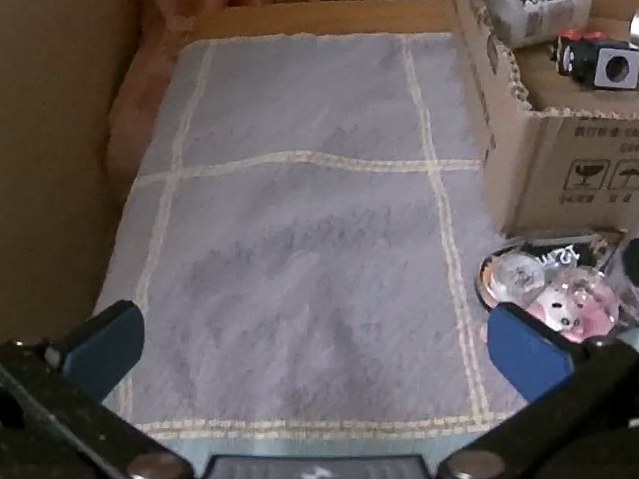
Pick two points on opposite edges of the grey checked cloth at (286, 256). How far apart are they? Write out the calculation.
Actual size: about 19.5 cm
Edge pixels: (106, 277), (494, 232)
Size in the image = sqrt((494 - 106)^2 + (277 - 232)^2) = 391 px
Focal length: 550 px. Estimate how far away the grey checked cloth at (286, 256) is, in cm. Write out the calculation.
Distance from the camera = focal length * actual size / size in the image = 550 * 19.5 / 391 = 27.4 cm
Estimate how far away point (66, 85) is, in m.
0.547
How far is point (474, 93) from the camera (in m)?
0.308
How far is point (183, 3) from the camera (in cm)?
67.5
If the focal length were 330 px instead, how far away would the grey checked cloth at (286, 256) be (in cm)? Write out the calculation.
Distance from the camera = focal length * actual size / size in the image = 330 * 19.5 / 391 = 16.5 cm
